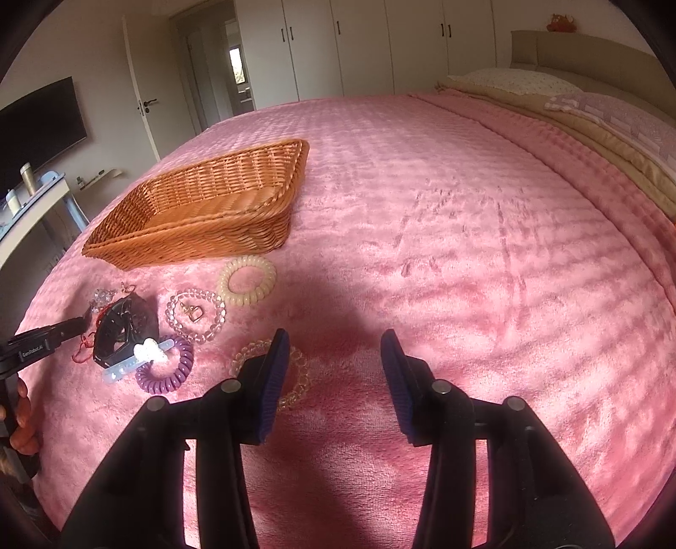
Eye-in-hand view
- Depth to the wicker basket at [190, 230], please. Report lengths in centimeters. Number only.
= 18.7
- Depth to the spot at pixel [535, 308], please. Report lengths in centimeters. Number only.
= 16.1
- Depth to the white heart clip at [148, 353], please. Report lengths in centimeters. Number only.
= 15.2
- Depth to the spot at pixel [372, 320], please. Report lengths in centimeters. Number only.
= 17.5
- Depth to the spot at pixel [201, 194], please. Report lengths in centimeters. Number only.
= 34.4
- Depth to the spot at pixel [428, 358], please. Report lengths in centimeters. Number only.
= 14.9
